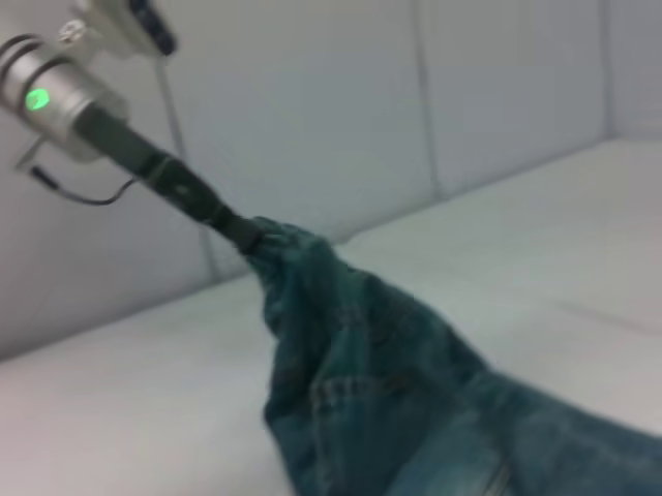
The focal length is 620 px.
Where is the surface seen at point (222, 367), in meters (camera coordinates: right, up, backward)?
(-0.120, -0.123, -0.652)

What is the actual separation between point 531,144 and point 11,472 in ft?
3.091

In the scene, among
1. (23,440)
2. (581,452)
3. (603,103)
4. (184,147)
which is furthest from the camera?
(603,103)

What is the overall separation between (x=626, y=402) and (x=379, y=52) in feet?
2.153

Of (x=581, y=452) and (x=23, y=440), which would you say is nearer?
(x=581, y=452)

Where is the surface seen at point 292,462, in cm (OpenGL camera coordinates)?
(-3.1, -14.6, -43.0)

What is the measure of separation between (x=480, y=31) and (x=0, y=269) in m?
0.783

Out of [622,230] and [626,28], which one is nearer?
[622,230]

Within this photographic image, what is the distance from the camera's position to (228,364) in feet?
2.148

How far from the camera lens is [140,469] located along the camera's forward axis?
499mm

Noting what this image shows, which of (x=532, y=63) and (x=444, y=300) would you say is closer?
(x=444, y=300)

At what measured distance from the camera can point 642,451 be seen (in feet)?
1.276

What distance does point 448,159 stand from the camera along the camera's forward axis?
41.81 inches

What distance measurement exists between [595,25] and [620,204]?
0.401 meters

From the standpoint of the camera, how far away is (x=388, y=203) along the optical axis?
1033mm

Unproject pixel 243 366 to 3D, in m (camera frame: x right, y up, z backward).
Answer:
(-0.097, -0.120, -0.644)

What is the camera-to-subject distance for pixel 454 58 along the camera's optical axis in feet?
3.307

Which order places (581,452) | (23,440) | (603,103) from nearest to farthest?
(581,452)
(23,440)
(603,103)

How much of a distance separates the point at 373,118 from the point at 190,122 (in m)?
0.286

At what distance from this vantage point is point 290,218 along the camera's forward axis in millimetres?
953

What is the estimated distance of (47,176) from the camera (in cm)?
77.6

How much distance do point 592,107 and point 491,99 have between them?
0.230 metres

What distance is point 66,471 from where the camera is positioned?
0.520m
